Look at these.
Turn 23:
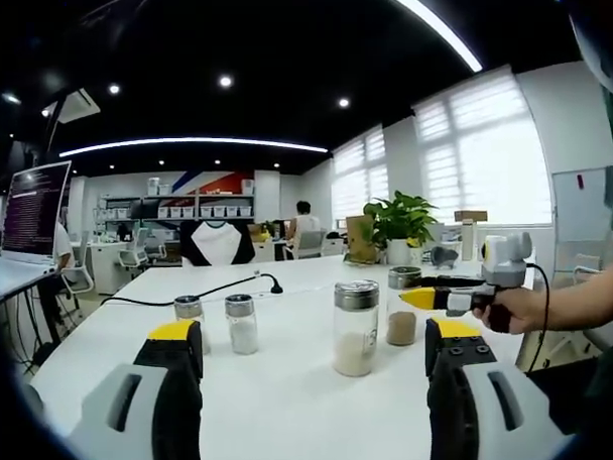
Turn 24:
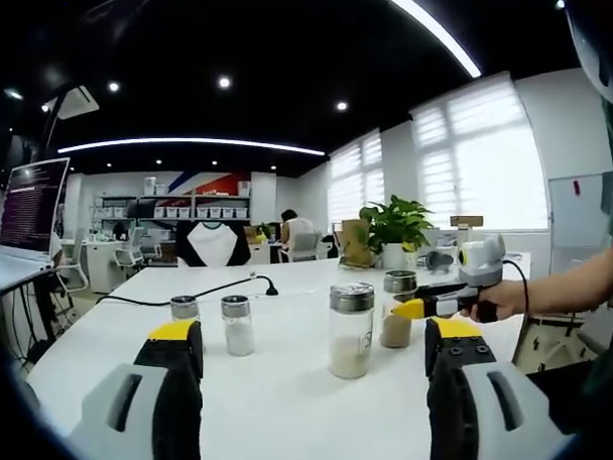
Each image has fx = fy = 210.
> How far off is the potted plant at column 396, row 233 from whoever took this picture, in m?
0.91 m
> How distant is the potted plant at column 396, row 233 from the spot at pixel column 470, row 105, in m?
2.22 m
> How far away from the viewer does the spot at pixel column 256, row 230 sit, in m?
3.23 m
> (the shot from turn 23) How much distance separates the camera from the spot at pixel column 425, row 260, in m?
0.94 m
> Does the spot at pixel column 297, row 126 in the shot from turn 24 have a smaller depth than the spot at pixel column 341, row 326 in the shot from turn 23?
No
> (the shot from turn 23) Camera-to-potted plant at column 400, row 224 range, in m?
0.88 m
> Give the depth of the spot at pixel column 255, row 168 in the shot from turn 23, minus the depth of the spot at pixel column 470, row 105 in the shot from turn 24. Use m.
3.65 m
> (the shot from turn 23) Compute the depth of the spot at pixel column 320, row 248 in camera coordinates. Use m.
3.08 m
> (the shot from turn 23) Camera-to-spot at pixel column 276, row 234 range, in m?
3.40 m
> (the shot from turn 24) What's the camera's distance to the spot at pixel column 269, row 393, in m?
0.19 m
